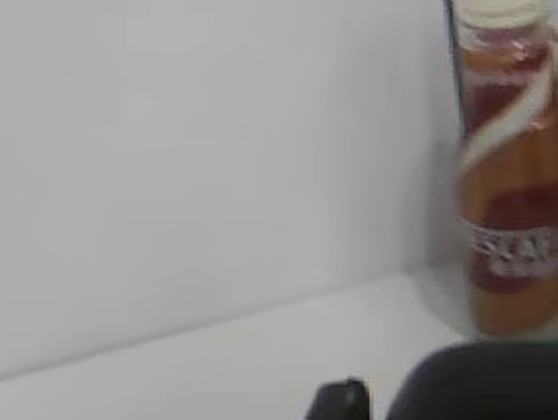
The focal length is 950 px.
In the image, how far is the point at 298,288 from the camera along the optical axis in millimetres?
458

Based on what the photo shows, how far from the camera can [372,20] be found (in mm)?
400

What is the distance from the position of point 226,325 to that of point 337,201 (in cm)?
8.0

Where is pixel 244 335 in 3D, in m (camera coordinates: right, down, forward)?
(-0.016, 0.058, 0.448)

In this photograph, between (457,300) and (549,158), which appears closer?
(549,158)

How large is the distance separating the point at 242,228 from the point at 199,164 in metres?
0.04

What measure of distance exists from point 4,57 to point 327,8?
0.13 metres

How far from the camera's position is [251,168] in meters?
0.42

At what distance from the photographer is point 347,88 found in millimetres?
413

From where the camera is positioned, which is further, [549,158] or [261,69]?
[261,69]

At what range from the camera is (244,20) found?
39.4 centimetres

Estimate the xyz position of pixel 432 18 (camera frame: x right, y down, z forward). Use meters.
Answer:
(0.065, -0.082, 0.403)

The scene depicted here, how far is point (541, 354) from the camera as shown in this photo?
0.09m

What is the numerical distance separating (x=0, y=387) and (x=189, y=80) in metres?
0.17

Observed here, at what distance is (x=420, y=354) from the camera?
1.332 feet

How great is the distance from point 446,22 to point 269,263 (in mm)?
138

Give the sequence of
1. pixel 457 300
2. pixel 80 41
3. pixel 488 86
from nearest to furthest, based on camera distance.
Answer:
1. pixel 488 86
2. pixel 80 41
3. pixel 457 300

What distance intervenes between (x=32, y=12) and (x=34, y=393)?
172 millimetres

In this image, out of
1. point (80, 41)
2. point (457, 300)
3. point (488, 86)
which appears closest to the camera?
point (488, 86)

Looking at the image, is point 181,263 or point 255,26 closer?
point 255,26

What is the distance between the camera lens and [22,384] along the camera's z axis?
0.45 m

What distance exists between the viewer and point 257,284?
454 millimetres

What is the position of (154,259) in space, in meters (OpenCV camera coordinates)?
(-0.056, 0.022, 0.440)
